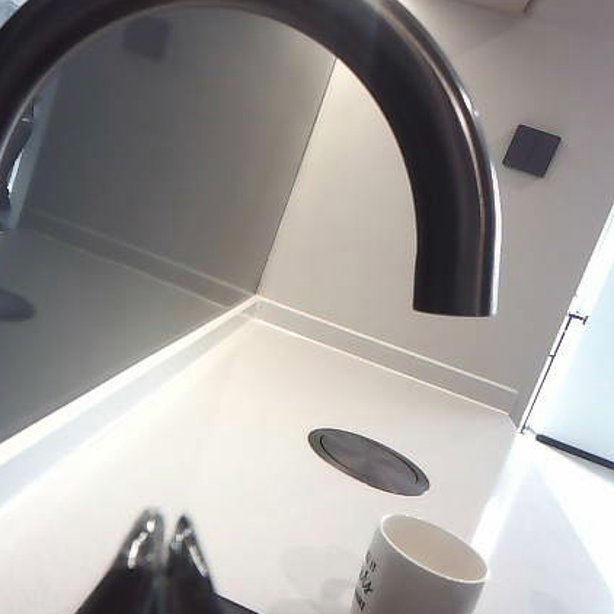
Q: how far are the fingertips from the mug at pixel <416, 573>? 17.6 inches
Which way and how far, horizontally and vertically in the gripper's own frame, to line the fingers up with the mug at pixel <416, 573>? right 5.5 inches, down 13.4 inches
